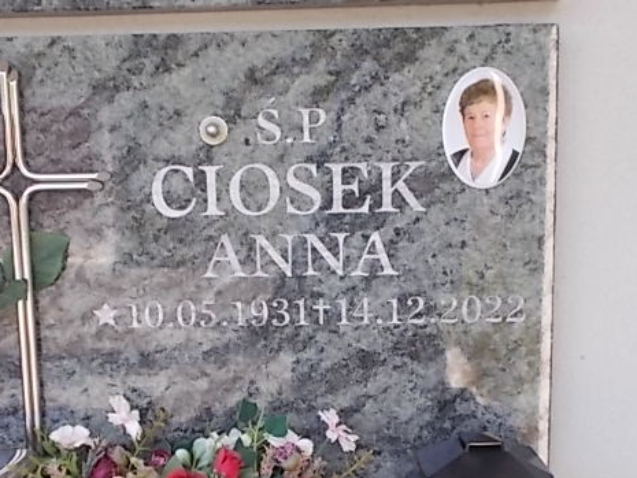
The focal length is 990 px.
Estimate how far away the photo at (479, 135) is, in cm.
82.7
